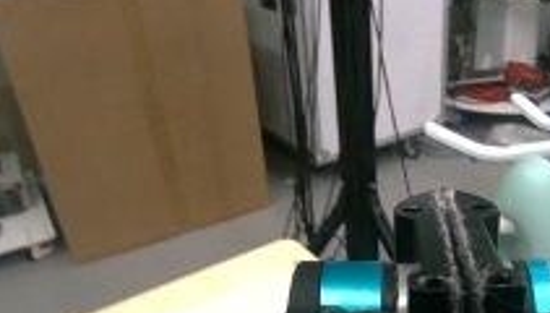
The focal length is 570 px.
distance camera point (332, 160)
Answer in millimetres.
About 2352 millimetres
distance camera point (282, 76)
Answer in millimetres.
About 2460 millimetres
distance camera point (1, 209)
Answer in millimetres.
About 2306 millimetres
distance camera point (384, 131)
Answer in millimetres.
About 2567 millimetres
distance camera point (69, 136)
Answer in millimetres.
About 1967 millimetres
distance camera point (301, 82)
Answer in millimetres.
About 1563 millimetres
